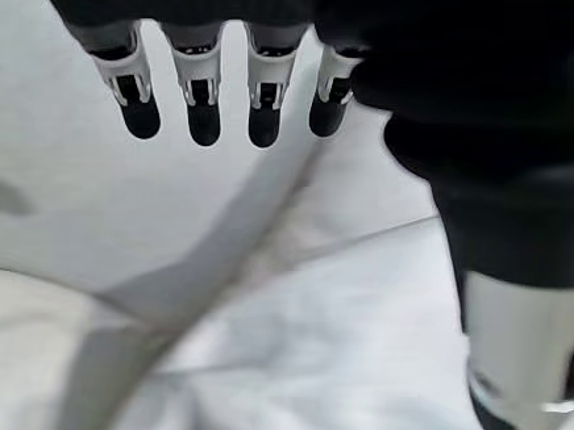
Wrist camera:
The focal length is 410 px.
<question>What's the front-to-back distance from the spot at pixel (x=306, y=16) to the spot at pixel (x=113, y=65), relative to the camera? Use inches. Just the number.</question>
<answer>2.3</answer>
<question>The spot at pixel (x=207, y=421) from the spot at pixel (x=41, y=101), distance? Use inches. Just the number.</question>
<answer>9.1</answer>
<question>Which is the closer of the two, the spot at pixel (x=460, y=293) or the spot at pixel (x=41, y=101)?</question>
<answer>spot at pixel (x=460, y=293)</answer>
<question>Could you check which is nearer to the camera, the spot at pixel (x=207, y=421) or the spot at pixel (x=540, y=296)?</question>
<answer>spot at pixel (x=540, y=296)</answer>
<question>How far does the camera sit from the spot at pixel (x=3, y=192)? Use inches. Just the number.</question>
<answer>11.6</answer>
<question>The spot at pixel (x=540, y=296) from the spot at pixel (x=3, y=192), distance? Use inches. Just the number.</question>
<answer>13.4</answer>
